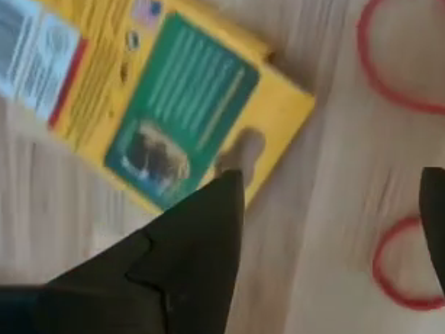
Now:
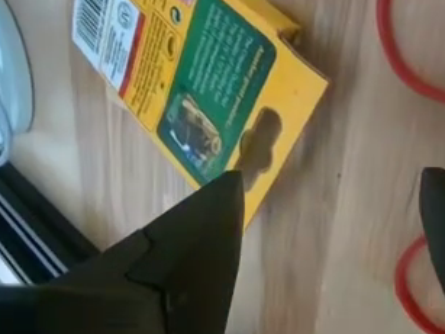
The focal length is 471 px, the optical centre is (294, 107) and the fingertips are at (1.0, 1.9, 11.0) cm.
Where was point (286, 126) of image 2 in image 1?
[271, 142]
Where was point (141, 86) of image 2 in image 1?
[80, 115]
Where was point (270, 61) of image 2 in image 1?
[252, 83]
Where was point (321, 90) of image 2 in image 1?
[309, 107]
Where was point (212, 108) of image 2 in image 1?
[179, 132]
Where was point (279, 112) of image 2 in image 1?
[262, 130]
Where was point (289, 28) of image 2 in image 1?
[267, 51]
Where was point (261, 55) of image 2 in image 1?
[242, 78]
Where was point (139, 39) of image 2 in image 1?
[79, 66]
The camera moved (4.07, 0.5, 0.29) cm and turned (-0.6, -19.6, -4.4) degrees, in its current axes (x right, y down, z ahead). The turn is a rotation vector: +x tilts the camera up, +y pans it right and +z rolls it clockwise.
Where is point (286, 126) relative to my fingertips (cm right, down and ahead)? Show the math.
Match in image 1: (271, 142)
Lens distortion: small
Without the rotation = (271, 142) rotated by (0.6, 19.6, 4.4) degrees = (433, 143)
Disparity in x = 433 - 286 = 147 px
Pixels from centre = 433 - 294 = 139 px
Depth = (focal length * move right - pixels from centre * move ahead) / disparity = (471 * 4.07 - 139 * 0.29) / 147 = (1916.97 - 40.31) / 147 = 1876.66 / 147 = 12.8 cm
Right of the camera = (x - centre x) * depth / focal length = (286 - 294) * 12.8 / 471 = -0.2 cm
Down from the camera = (y - centre y) * depth / focal length = (126 - 107) * 12.8 / 471 = 0.5 cm
Offset = (right, down, depth) - fingertips = (-0.2, 0.5, 12.8) - (1.0, 1.9, 11.0) = (-1.2, -1.4, 1.8) cm
Would the fingertips close on that exact spot? no
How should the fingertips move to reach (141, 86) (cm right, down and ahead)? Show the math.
Match in image 1: (80, 115)
Lens distortion: small
Without the rotation = (80, 115) rotated by (0.6, 19.6, 4.4) degrees = (254, 100)
Disparity in x = 254 - 141 = 113 px
Pixels from centre = 254 - 294 = -40 px
Depth = (focal length * move right - pixels from centre * move ahead) / disparity = (471 * 4.07 - (-40) * 0.29) / 113 = (1916.97 - (-11.6)) / 113 = 1928.57 / 113 = 17.1 cm
Right of the camera = (x - centre x) * depth / focal length = (141 - 294) * 17.1 / 471 = -5.6 cm
Down from the camera = (y - centre y) * depth / focal length = (86 - 107) * 17.1 / 471 = -0.8 cm
Offset = (right, down, depth) - fingertips = (-5.6, -0.8, 17.1) - (1.0, 1.9, 11.0) = (-6.6, -2.7, 6.1) cm
Would the fingertips close on that exact spot? no
